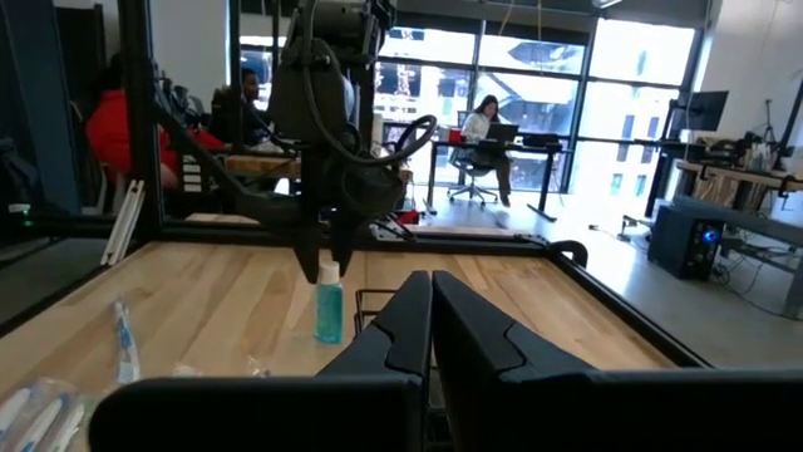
(1) So is the toothbrush at (38, 431) left of the fingers, or right of them? Reply in plain English.
Solution: Aligning the TCP with the toothbrush at (38, 431) requires a shift to the left.
(2) How far in front of the end effector tip, along its axis, is the small blue bottle? Reply in plain English.
Solution: Measured along the approach axis, the fingertips are short of the small blue bottle by 29.0 centimeters.
(3) In the left-right direction, how far is the small blue bottle from the fingers? Reply in plain English.
Solution: Taken left-right from the claw, the small blue bottle is located 8.7 centimeters to the left.
(4) I need the approach-axis distance from the fingertips to the toothbrush at (38, 431). Reply in plain English.
Solution: The approach-axis offset between the TCP and the toothbrush at (38, 431) is 13.4 centimeters.
(5) Find how much the toothbrush at (38, 431) is above or below the end effector axis, per the wrist camera. Reply in plain English.
Solution: Looking through the wrist camera, the vertical separation between the gripper's forward line and the toothbrush at (38, 431) is 19.9 centimeters down.
